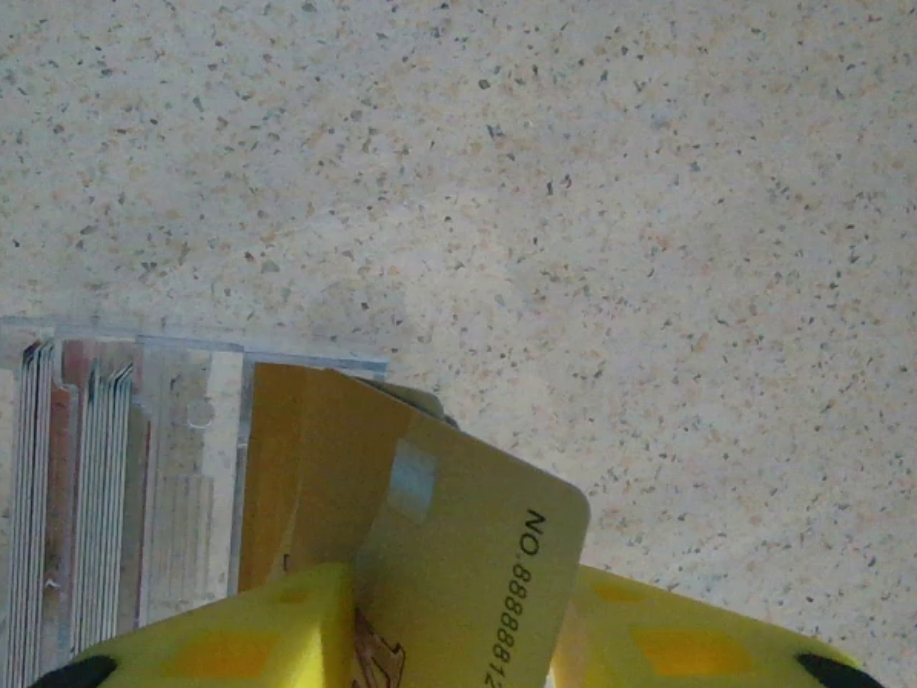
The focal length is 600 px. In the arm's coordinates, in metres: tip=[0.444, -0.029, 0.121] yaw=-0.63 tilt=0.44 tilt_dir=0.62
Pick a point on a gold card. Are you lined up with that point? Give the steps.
Gold card: pixel (478, 572)
Spot straight below the gripper: (450, 593)
Offset right in the picture ≈ 0.001 m
Offset up in the picture ≈ 0.008 m
Picture right, in the arm's axes = (cos(yaw), sin(yaw)) = (cos(-0.63), sin(-0.63)) = (0.808, -0.589)
Picture up, in the arm's axes = (-sin(yaw), cos(yaw)) = (0.589, 0.808)
Move = offset right · picture right + offset up · picture up = 0.001 · (0.808, -0.589) + 0.008 · (0.589, 0.808) = (0.006, 0.006) m
Target = tip + move = (0.444, -0.029) + (0.006, 0.006) = (0.450, -0.023) m
Length of the move = √(0.006² + 0.006²) = 0.008 m
Lined up (within 0.02 m)? 0.008 < 0.02, so yes
